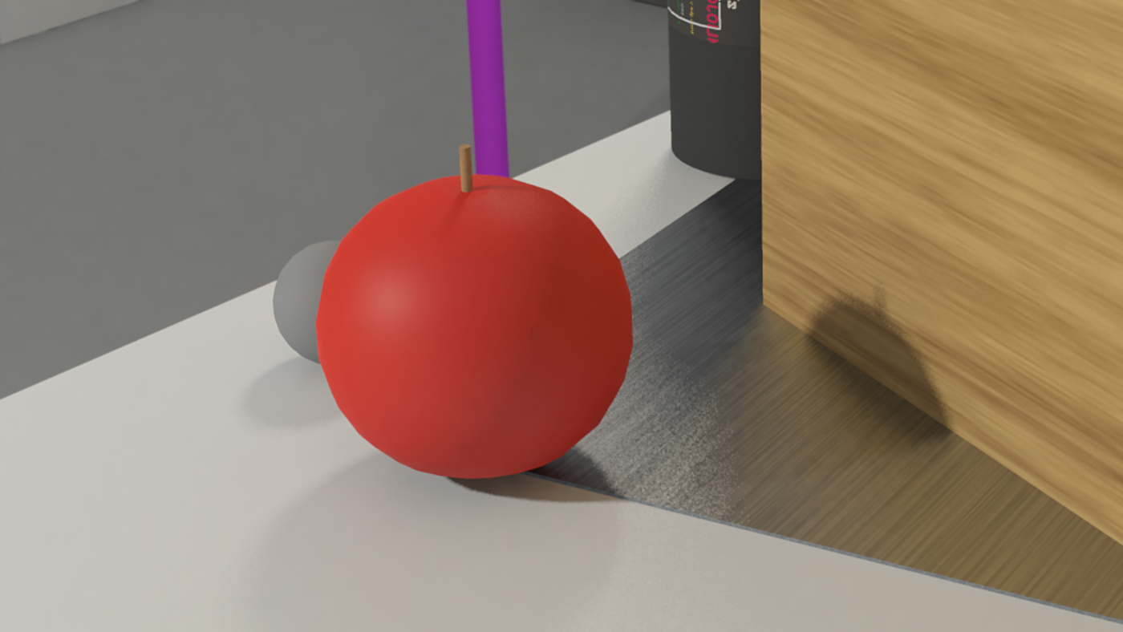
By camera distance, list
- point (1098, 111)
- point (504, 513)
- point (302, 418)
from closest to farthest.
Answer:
1. point (1098, 111)
2. point (504, 513)
3. point (302, 418)

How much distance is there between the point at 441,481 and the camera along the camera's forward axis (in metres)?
0.590

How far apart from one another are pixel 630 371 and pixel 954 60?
119 mm

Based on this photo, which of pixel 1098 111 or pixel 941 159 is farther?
pixel 941 159

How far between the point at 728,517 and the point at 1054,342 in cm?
7.9

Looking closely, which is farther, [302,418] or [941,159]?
[302,418]

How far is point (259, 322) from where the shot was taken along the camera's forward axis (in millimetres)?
675

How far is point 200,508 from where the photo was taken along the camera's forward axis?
1.911 ft

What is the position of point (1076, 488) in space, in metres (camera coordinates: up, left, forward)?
(-0.037, -0.110, 0.561)

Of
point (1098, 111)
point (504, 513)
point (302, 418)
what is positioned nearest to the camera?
point (1098, 111)

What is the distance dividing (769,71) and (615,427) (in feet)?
0.327

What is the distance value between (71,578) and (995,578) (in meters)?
0.194

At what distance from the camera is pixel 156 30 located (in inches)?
133.19

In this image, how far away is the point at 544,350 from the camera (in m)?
0.554

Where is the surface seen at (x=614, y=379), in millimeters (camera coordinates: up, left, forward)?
(-14, -12, 574)

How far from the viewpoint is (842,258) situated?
0.630 metres

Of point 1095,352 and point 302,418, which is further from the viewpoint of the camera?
point 302,418

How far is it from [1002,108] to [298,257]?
18.1 centimetres

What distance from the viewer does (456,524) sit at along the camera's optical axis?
1.873 ft

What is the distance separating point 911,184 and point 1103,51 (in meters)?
0.084

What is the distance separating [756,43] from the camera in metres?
0.736

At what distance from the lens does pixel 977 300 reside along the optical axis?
1.902ft

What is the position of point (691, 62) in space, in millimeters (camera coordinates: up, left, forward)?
(72, -37, 750)
